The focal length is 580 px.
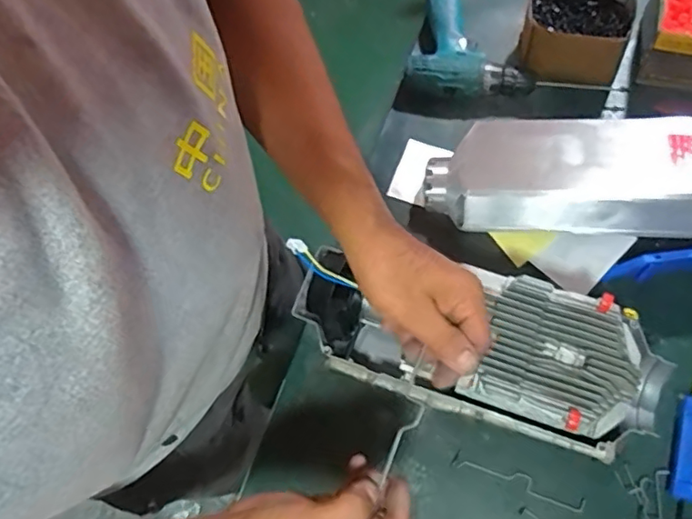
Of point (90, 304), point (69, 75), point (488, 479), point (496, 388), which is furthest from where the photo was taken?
point (488, 479)

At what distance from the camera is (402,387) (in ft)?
2.120

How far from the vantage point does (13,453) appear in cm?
24.8

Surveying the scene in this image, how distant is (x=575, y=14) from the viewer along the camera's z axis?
31.77 inches

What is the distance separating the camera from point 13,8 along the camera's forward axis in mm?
204

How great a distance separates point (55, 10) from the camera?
219 mm

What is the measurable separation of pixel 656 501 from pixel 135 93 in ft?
2.133

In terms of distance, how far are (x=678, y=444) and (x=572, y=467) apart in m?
0.120

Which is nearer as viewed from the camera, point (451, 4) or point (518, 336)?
point (518, 336)

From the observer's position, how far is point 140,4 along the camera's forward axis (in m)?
0.252

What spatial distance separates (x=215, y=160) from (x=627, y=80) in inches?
28.56

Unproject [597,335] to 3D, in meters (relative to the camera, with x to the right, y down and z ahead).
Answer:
(0.238, 0.072, 0.513)

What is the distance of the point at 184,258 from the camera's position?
326 mm

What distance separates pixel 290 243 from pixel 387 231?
7.44 inches

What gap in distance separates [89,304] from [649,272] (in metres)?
0.614

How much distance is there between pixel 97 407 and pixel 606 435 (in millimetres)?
454

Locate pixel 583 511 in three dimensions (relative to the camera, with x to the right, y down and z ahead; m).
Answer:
(0.269, 0.285, 0.609)

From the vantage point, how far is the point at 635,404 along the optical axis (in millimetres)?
556

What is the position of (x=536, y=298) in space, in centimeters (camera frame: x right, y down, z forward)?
(18.5, 3.8, 53.5)

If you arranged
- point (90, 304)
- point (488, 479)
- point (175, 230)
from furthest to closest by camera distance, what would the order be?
point (488, 479), point (175, 230), point (90, 304)

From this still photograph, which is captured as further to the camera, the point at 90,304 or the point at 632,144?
the point at 632,144

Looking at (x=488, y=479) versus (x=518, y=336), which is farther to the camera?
(x=488, y=479)

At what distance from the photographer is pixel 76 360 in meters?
0.257
